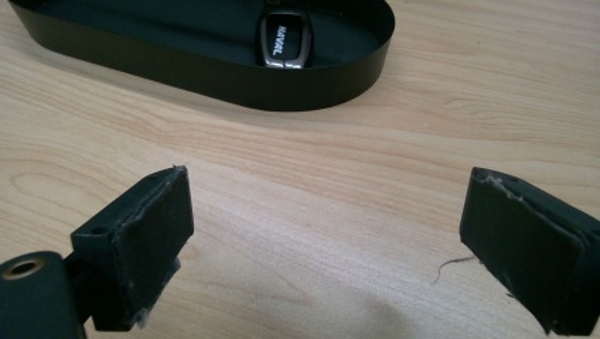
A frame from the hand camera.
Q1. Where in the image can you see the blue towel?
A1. The camera can't see the blue towel from here.

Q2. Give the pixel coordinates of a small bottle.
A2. I don't see the small bottle anywhere in the frame.

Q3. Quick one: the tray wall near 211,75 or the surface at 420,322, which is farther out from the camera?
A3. The tray wall near 211,75.

